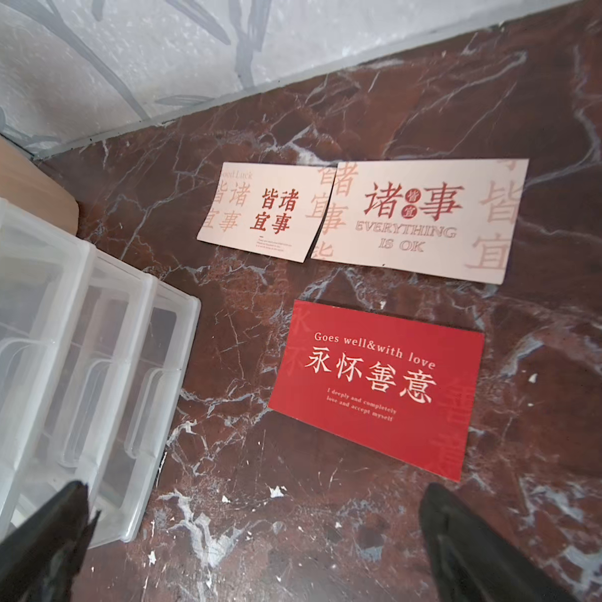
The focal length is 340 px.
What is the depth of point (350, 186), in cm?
31.5
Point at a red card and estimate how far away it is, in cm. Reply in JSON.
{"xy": [377, 377], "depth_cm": 26.3}
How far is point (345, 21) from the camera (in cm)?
35.4
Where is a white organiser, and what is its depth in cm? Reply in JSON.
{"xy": [29, 406], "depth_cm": 25.2}
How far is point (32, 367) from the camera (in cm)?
26.0
